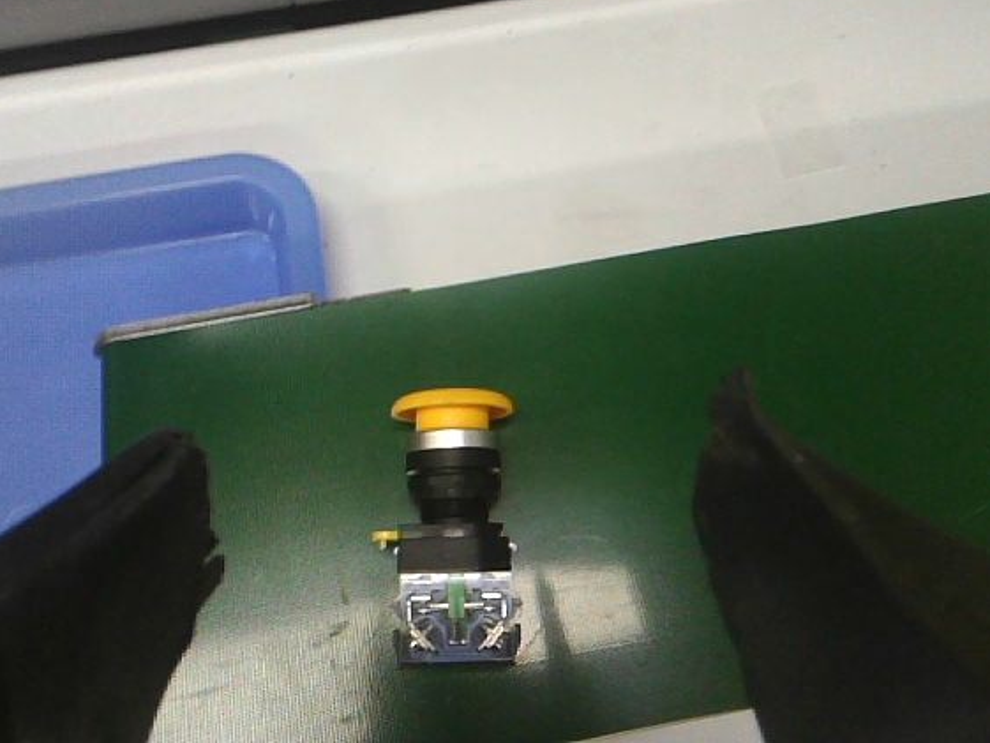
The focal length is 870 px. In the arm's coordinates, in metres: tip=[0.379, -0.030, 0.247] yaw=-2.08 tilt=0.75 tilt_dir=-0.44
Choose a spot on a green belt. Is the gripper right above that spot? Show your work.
Green belt: pixel (768, 355)
Spot straight below the gripper: (461, 593)
Error right in the image ≈ 0.099 m
Error up in the image ≈ 0.077 m
Image right, in the arm's axes = (cos(yaw), sin(yaw)) = (cos(-2.08), sin(-2.08)) = (-0.487, -0.873)
Image up, in the arm's axes = (-sin(yaw), cos(yaw)) = (0.873, -0.487)
Move = error right · image right + error up · image up = 0.099 · (-0.487, -0.873) + 0.077 · (0.873, -0.487) = (0.019, -0.124) m
Goal = tip + move = (0.379, -0.030) + (0.019, -0.124) = (0.398, -0.154) m
Length of the move = √(0.019² + (-0.124)²) = 0.125 m
Lined up (within 0.02 m)? 0.125 ≥ 0.02, so no
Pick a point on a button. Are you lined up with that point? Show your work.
Button: pixel (450, 521)
Spot straight below the gripper: (461, 593)
Error right in the image ≈ -0.004 m
Error up in the image ≈ 0.020 m
Image right, in the arm's axes = (cos(yaw), sin(yaw)) = (cos(-2.08), sin(-2.08)) = (-0.487, -0.873)
Image up, in the arm's axes = (-sin(yaw), cos(yaw)) = (0.873, -0.487)
Move = error right · image right + error up · image up = -0.004 · (-0.487, -0.873) + 0.020 · (0.873, -0.487) = (0.019, -0.006) m
Goal = tip + move = (0.379, -0.030) + (0.019, -0.006) = (0.398, -0.036) m
Length of the move = √(0.019² + (-0.006)²) = 0.01992 m
Lined up (within 0.02 m)? 0.01992 < 0.02, so yes
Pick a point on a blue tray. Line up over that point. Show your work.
Blue tray: pixel (82, 375)
Spot straight below the gripper: (461, 593)
Error right in the image ≈ -0.158 m
Error up in the image ≈ 0.086 m
Image right, in the arm's axes = (cos(yaw), sin(yaw)) = (cos(-2.08), sin(-2.08)) = (-0.487, -0.873)
Image up, in the arm's axes = (-sin(yaw), cos(yaw)) = (0.873, -0.487)
Move = error right · image right + error up · image up = -0.158 · (-0.487, -0.873) + 0.086 · (0.873, -0.487) = (0.152, 0.096) m
Goal = tip + move = (0.379, -0.030) + (0.152, 0.096) = (0.531, 0.066) m
Length of the move = √(0.152² + 0.096²) = 0.180 m
Lined up already (within 0.02 m)? 0.180 ≥ 0.02, so no
